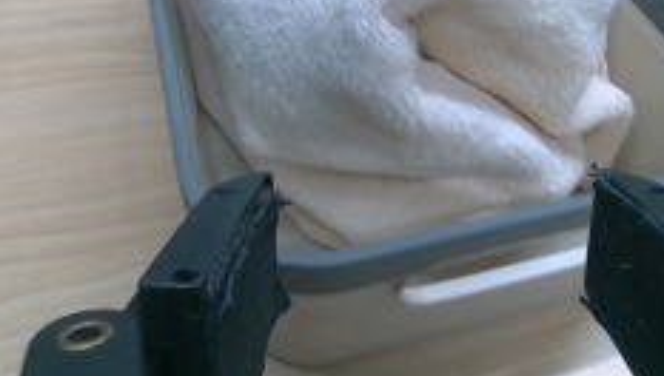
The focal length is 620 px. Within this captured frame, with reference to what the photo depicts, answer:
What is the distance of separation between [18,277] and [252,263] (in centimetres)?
19.9

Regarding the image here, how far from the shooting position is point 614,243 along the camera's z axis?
9.1 cm

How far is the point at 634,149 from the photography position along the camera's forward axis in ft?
0.85

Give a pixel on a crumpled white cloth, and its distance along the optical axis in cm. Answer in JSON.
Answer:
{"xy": [394, 41], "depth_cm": 16.8}

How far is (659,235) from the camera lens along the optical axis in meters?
0.08

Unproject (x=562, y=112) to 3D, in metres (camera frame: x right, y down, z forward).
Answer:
(0.081, -0.027, 0.213)

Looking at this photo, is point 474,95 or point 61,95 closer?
point 474,95

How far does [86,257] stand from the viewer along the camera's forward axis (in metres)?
0.26

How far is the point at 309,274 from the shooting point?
156 mm

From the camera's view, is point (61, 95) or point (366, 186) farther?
point (61, 95)

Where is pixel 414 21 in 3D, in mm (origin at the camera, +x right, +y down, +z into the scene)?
(23, -47, 172)

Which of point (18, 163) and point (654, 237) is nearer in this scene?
point (654, 237)

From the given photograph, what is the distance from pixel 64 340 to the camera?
0.219 feet

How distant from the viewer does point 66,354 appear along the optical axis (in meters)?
0.07

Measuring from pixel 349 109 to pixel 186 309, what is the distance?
12.3 cm

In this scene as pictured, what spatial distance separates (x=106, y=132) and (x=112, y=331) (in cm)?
24.8

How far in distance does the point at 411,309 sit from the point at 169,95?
10.1cm

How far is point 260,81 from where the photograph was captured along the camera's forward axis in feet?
0.65
